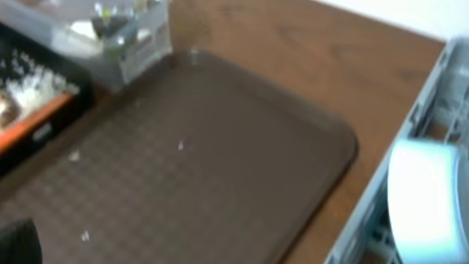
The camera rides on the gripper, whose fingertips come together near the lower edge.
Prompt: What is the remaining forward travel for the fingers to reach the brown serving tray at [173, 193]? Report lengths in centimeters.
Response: roughly 30.5 cm

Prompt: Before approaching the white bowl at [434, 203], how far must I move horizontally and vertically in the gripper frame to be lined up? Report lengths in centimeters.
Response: 13.2 cm right, 13.4 cm down

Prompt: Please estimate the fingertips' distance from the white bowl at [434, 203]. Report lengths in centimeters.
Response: roughly 26.5 cm

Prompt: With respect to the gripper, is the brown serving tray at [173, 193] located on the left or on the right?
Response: left

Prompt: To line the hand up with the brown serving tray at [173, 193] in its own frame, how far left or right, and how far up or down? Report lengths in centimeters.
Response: 9.7 cm left, 21.6 cm down

